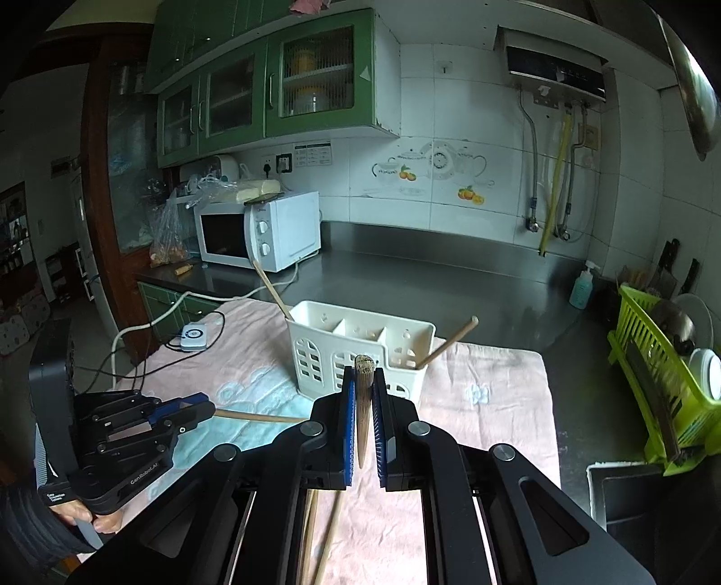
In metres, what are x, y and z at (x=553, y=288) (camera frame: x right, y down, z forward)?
(0.725, -0.065, 0.855)

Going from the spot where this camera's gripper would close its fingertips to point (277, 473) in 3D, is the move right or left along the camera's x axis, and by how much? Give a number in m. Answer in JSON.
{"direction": "left", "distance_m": 0.020}

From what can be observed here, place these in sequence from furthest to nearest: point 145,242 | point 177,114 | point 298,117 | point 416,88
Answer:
1. point 145,242
2. point 177,114
3. point 416,88
4. point 298,117

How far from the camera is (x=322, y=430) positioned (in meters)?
0.073

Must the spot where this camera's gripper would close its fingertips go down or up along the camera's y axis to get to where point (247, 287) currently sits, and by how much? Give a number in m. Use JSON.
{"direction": "up", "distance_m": 0.095}

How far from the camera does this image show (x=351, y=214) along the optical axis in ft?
3.619

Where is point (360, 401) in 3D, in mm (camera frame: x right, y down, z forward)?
(0, 40, 112)

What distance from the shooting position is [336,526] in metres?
0.240

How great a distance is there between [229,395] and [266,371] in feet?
0.279

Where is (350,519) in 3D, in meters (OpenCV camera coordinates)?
(-0.011, 0.245, 0.249)

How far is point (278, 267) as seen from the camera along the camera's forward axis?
2.966 feet

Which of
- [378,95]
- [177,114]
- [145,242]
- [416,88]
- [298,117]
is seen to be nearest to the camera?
[378,95]

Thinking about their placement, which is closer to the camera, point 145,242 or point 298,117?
point 298,117

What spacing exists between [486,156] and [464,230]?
0.301 metres

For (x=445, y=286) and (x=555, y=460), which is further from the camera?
(x=445, y=286)

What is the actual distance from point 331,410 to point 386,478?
0.034 metres

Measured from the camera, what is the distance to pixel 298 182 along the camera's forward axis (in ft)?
3.640

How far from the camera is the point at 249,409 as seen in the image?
1.294 ft

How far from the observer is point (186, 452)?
307mm

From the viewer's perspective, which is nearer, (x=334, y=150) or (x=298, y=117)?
(x=298, y=117)

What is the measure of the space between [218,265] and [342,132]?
702mm

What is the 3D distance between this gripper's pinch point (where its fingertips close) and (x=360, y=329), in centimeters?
26.4

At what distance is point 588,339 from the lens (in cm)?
56.7

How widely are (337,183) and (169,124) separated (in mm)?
901

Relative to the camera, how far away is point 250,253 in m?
0.884

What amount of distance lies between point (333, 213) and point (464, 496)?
117.1 centimetres

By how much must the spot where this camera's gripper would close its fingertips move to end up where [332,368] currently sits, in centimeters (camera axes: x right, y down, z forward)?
(-3.8, 4.9, 24.1)
